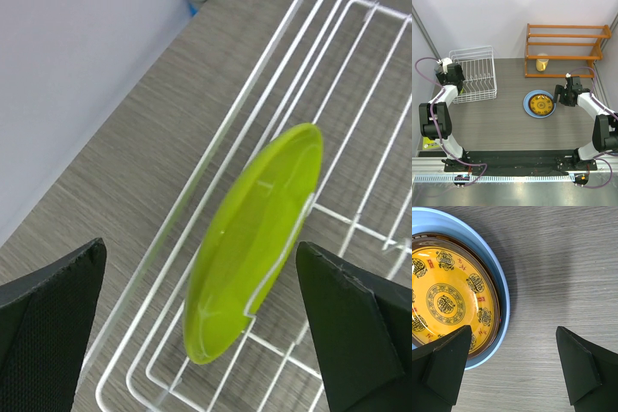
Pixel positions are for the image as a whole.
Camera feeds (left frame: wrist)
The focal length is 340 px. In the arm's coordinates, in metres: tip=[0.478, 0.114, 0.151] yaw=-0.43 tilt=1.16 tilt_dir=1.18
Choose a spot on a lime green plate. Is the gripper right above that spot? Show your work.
Lime green plate: pixel (254, 241)
Spot straight below the gripper: (204, 249)
Error right in the image ≈ 0.024 m
Error up in the image ≈ 0.012 m
Image right, in the arm's axes = (cos(yaw), sin(yaw)) = (cos(-0.43), sin(-0.43)) = (0.909, -0.417)
Image up, in the arm's axes = (-sin(yaw), cos(yaw)) = (0.417, 0.909)
Move = error right × image right + error up × image up = 0.024 × (0.909, -0.417) + 0.012 × (0.417, 0.909) = (0.027, 0.001) m
Goal = tip + move = (0.478, 0.114) + (0.027, 0.001) = (0.505, 0.115) m
Length of the move = √(0.027² + 0.001²) = 0.027 m
Lined up (within 0.02 m)? 0.027 ≥ 0.02, so no
